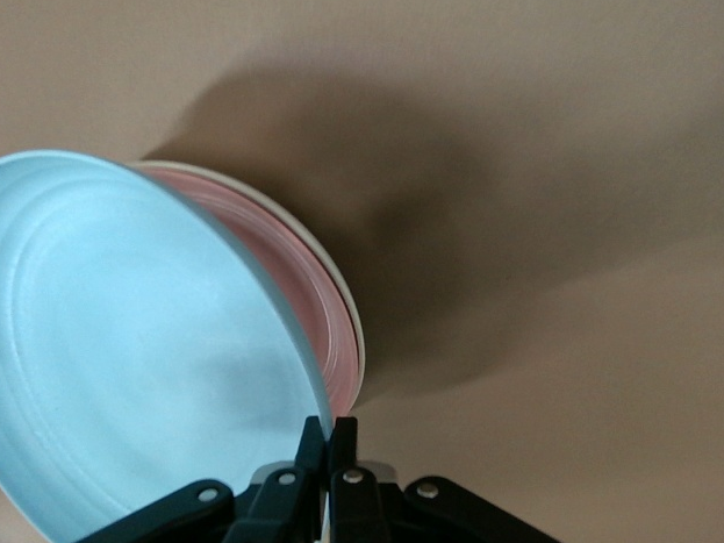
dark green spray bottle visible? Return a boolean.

false

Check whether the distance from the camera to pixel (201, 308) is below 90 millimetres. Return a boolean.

false

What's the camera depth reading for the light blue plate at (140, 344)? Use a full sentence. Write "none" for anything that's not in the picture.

From where the picture was taken, the light blue plate at (140, 344) is about 196 millimetres away.

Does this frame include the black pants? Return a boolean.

false

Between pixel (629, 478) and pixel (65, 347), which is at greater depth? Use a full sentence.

From the camera's viewpoint, the farther of pixel (629, 478) and pixel (65, 347) is pixel (629, 478).

